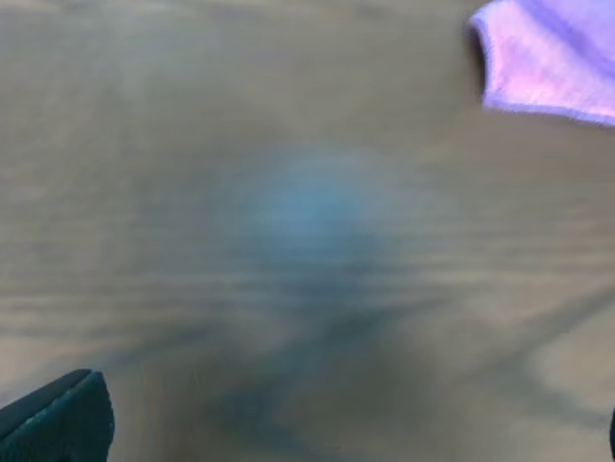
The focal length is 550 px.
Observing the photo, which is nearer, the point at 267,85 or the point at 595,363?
the point at 595,363

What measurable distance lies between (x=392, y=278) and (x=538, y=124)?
0.134 metres

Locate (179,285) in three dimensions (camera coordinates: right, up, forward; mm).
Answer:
(-51, -22, 229)

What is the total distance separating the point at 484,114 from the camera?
0.294 m

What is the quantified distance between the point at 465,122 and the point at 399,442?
0.168 metres

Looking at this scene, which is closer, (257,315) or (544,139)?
(257,315)

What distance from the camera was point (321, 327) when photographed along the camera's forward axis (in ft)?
0.743

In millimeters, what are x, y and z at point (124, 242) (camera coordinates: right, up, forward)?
(-75, -5, 235)

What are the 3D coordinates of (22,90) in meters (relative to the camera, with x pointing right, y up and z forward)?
(-0.132, 0.066, 0.265)

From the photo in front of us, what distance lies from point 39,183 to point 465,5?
0.867 feet

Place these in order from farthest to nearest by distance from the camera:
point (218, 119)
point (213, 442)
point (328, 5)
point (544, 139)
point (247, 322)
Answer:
1. point (328, 5)
2. point (544, 139)
3. point (218, 119)
4. point (247, 322)
5. point (213, 442)

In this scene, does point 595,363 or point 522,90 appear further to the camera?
point 522,90

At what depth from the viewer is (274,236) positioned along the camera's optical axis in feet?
0.800

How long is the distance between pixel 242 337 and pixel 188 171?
3.20 inches

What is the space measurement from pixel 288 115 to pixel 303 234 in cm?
6.7

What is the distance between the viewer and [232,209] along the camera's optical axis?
0.248 m

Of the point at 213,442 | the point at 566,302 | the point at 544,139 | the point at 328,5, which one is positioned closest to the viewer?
the point at 213,442

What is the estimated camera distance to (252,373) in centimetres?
21.5

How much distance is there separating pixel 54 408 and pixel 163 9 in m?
0.265

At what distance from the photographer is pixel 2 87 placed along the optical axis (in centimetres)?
26.4

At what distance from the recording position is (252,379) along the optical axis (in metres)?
0.214

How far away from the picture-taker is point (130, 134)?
261 mm

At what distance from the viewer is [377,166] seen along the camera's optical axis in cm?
26.8
